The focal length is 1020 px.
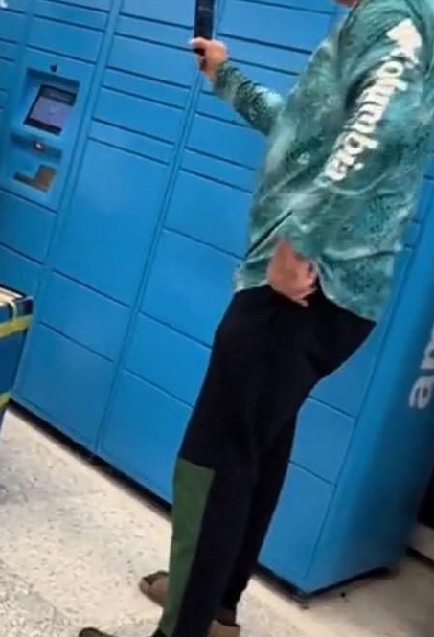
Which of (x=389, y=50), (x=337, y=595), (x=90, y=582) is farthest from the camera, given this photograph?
(x=337, y=595)

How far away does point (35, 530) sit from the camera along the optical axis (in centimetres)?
203

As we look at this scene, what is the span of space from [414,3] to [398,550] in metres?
1.38

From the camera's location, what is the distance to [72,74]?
264cm

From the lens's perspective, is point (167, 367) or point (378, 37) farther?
point (167, 367)

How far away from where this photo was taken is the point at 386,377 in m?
2.11

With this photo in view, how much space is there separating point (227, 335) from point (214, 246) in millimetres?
720

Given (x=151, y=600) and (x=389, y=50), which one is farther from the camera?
(x=151, y=600)

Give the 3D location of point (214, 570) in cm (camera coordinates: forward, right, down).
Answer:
(166, 0, 40)

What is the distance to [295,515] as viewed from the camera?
2.20 meters

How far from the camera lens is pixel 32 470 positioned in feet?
7.58

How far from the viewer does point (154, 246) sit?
2455 millimetres

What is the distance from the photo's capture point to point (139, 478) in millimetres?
2455

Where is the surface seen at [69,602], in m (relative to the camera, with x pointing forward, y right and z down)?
(1.85, -0.27, 0.51)

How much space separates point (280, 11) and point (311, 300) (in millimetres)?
905

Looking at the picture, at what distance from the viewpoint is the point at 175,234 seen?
2.41m

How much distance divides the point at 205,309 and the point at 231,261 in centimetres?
13

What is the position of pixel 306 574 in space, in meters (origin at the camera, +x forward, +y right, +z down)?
(2.18, 0.19, 0.54)

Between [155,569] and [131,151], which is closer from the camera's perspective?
[155,569]

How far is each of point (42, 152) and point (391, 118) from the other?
4.68ft

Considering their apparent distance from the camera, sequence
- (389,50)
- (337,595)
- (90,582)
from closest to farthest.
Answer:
(389,50) < (90,582) < (337,595)

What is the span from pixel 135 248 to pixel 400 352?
2.42ft

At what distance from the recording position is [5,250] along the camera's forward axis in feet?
8.70
